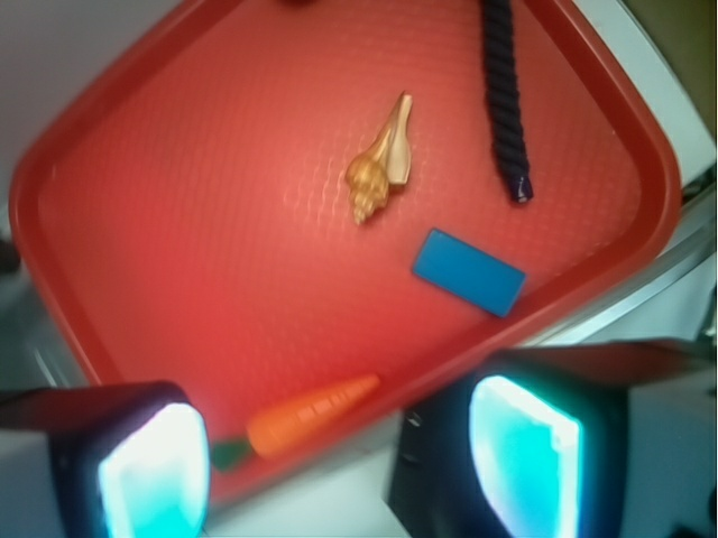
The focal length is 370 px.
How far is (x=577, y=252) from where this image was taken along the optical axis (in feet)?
0.726

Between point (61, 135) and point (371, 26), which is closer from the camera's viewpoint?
point (371, 26)

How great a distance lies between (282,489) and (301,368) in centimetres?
9.4

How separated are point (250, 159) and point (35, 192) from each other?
18.8 cm

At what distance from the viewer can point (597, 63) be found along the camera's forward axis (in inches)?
8.03

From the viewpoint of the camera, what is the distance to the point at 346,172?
217 millimetres

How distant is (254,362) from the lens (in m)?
0.259

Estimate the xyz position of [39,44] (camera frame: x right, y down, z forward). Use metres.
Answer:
(-0.249, -0.191, 0.272)

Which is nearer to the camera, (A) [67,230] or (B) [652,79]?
(B) [652,79]

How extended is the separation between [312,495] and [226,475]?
6.4 centimetres

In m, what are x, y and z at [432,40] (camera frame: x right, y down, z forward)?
(0.058, -0.148, 0.227)

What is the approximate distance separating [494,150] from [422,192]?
0.164 ft

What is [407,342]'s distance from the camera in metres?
0.240

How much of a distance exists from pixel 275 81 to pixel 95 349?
0.788ft

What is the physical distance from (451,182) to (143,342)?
0.247 metres

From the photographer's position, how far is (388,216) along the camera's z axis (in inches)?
9.35

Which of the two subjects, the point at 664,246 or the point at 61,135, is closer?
the point at 664,246

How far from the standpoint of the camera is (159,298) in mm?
268

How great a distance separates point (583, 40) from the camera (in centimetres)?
20.4

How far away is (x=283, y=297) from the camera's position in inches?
9.93

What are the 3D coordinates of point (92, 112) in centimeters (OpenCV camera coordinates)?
(-18.7, -12.2, 26.4)
